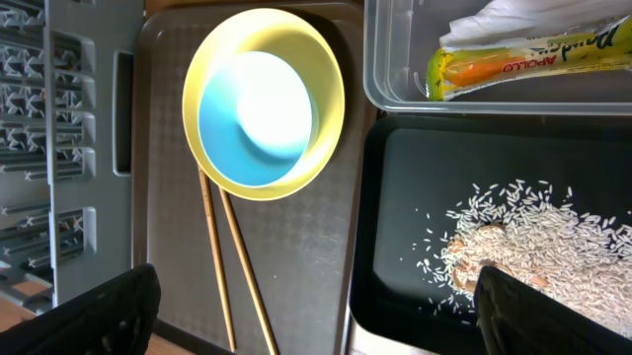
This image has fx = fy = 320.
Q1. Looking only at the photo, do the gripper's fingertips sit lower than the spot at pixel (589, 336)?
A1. No.

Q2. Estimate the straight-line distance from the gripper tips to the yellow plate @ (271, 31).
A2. The straight-line distance between the gripper tips and the yellow plate @ (271, 31) is 28.4cm.

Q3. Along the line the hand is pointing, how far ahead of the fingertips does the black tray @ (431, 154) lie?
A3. Counting only the direction the gripper points, the black tray @ (431, 154) is ahead of the jaw tips by 18.7cm.

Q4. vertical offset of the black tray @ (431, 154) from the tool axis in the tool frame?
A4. In the gripper frame, the vertical correction needed to align with the black tray @ (431, 154) is 2.6cm down.

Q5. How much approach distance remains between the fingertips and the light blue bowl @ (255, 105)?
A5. The fingertips would draw level with the light blue bowl @ (255, 105) after a forward move of 26.4cm.

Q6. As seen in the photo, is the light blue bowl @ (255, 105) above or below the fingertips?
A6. The light blue bowl @ (255, 105) appears above the fingertips in the photo.

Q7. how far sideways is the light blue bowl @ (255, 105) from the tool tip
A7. The TCP must translate sideways to align with the light blue bowl @ (255, 105), by 6.2cm to the left.

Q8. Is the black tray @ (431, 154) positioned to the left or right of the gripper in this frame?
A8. The black tray @ (431, 154) is positioned to the gripper's right.

